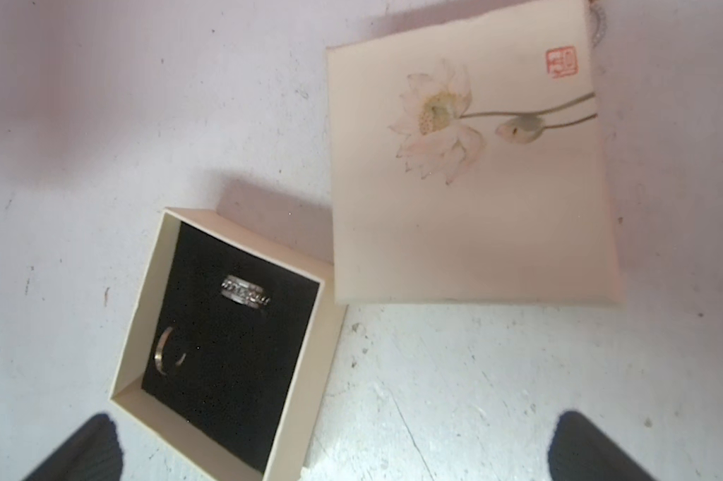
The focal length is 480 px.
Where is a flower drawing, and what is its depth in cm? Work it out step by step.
Position in the image: (443, 146)
Edge pixels: (421, 74), (449, 183)
Apparent span = √((449 - 421)² + (183 - 74)²) = 113 px
True span ≈ 3.7 cm
Depth = focal length · true span / apparent span = 480 · 3.7 / 113 = 15.7 cm
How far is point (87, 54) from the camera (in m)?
0.296
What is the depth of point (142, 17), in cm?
28.0
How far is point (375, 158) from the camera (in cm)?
17.1
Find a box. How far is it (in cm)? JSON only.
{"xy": [236, 419], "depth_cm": 20.6}
